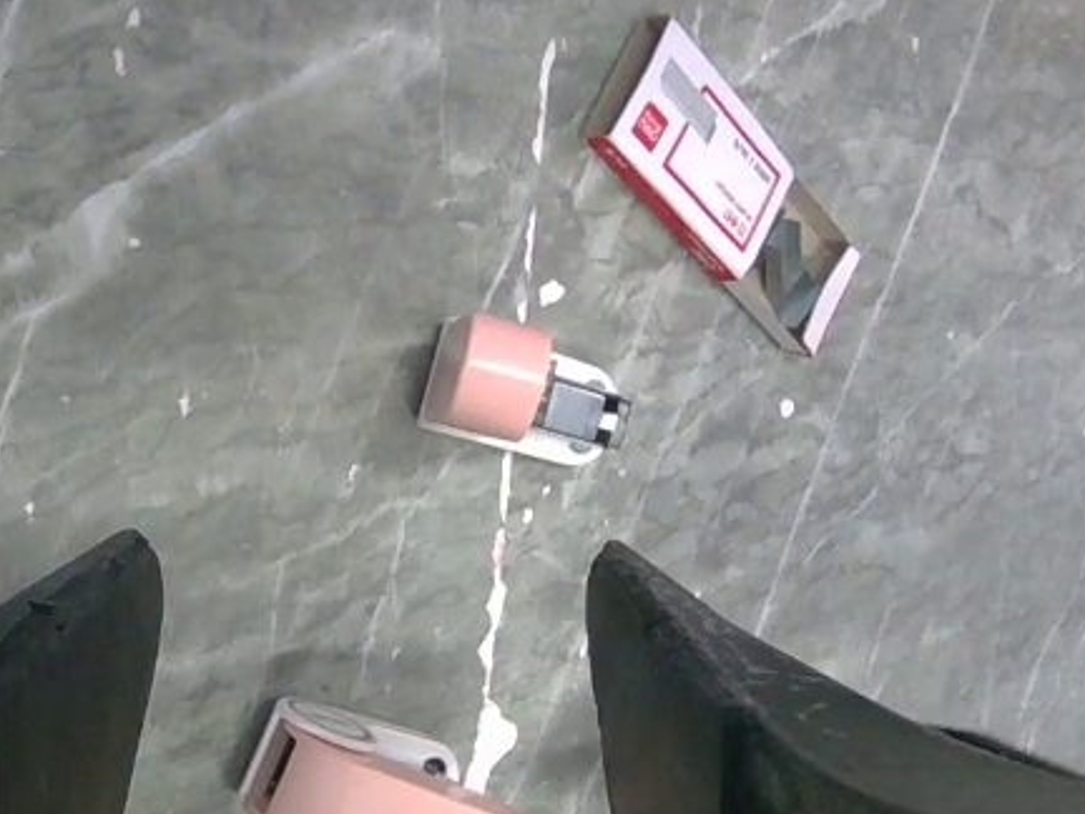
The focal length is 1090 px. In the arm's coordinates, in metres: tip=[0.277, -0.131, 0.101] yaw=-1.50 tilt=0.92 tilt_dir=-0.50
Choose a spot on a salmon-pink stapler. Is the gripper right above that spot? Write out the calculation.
Salmon-pink stapler: pixel (352, 797)
Where the gripper would land: (118, 449)
Error right in the image ~ 0.039 m
Error up in the image ~ -0.075 m
Image right, in the arm's axes = (cos(yaw), sin(yaw)) = (cos(-1.50), sin(-1.50)) = (0.071, -0.997)
Image up, in the arm's axes = (-sin(yaw), cos(yaw)) = (0.997, 0.071)
Move = error right * image right + error up * image up = 0.039 * (0.071, -0.997) + (-0.075) * (0.997, 0.071) = (-0.072, -0.044) m
New position = tip + move = (0.277, -0.131) + (-0.072, -0.044) = (0.205, -0.175) m
Length of the move = sqrt((-0.072)**2 + (-0.044)**2) = 0.084 m
Lined up (within 0.02 m)? 0.084 >= 0.02, so no
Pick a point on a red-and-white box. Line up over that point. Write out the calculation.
Red-and-white box: pixel (679, 136)
Where the gripper would land: (118, 449)
Error right in the image ~ 0.149 m
Error up in the image ~ 0.073 m
Image right, in the arm's axes = (cos(yaw), sin(yaw)) = (cos(-1.50), sin(-1.50)) = (0.071, -0.997)
Image up, in the arm's axes = (-sin(yaw), cos(yaw)) = (0.997, 0.071)
Move = error right * image right + error up * image up = 0.149 * (0.071, -0.997) + 0.073 * (0.997, 0.071) = (0.083, -0.143) m
New position = tip + move = (0.277, -0.131) + (0.083, -0.143) = (0.360, -0.274) m
Length of the move = sqrt(0.083**2 + (-0.143)**2) = 0.165 m
Lined up before the move (within 0.02 m)? 0.165 >= 0.02, so no
